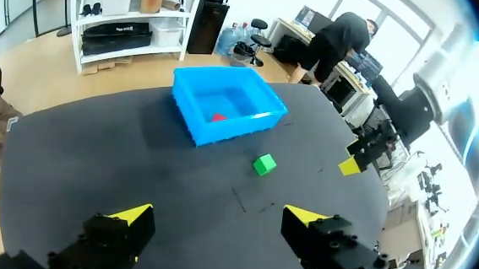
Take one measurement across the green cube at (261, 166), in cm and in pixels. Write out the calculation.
Real size ≈ 4.2 cm
Edge pixels: (255, 170), (273, 159)
Apparent size = √((273 − 255)² + (170 − 159)²) = 21 px
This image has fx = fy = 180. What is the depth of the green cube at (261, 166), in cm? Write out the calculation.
Depth = focal length × real size / apparent size = 180 × 4.2 / 21 = 36.0 cm
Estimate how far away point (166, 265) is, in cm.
20.6
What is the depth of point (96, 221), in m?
0.06
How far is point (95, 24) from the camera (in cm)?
113.6
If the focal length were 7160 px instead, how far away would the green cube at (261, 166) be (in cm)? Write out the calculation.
Depth = focal length × real size / apparent size = 7160 × 4.2 / 21 = 1432.0 cm
